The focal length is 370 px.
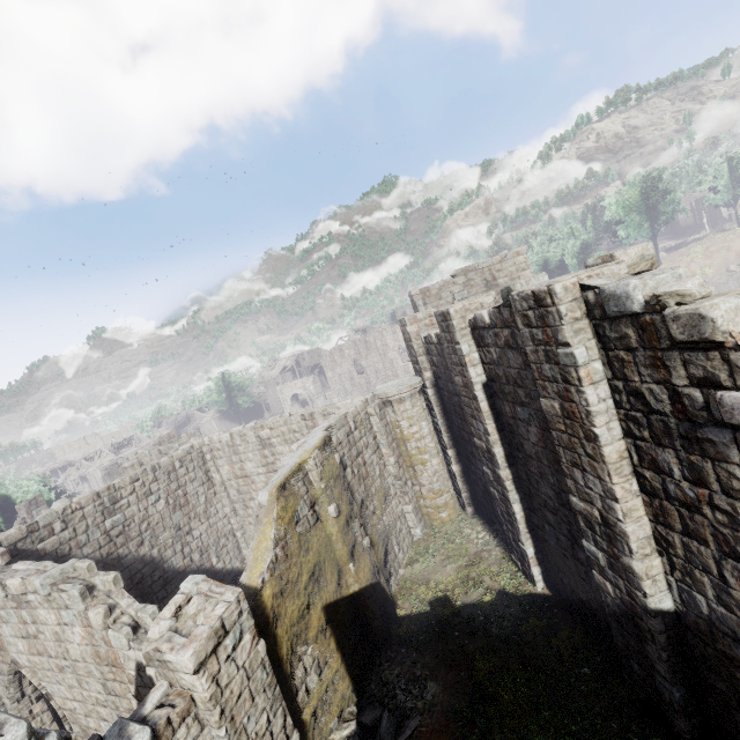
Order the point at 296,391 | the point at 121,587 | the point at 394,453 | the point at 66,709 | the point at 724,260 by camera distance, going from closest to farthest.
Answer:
the point at 121,587 → the point at 66,709 → the point at 394,453 → the point at 724,260 → the point at 296,391

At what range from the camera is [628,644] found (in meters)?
7.01

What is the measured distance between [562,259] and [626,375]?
61268 mm

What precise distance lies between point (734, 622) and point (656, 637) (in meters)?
1.50

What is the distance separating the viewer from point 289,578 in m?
8.53

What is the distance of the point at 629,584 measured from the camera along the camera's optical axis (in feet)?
20.8

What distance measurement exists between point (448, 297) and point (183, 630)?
2350 cm

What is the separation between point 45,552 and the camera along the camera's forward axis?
12305 mm

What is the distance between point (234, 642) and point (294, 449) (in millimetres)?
5035

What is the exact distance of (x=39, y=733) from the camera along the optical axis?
4.62m

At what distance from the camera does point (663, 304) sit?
4473mm

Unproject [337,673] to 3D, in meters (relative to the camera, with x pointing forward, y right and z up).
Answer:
(9.34, -0.83, -7.66)

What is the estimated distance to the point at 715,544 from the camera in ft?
16.1

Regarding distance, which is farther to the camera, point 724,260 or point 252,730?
point 724,260

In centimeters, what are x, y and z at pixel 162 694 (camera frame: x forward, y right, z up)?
(614, -344, -538)

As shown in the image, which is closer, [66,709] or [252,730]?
[252,730]

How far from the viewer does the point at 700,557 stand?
5.23 metres

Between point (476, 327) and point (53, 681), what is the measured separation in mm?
13653

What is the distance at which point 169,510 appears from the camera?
1650 cm

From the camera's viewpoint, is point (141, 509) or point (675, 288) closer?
point (675, 288)

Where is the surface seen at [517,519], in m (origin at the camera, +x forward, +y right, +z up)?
(10.29, 4.10, -4.16)

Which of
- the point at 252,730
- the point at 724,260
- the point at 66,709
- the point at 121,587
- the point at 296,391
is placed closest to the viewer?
the point at 252,730

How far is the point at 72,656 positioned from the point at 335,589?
19.7ft
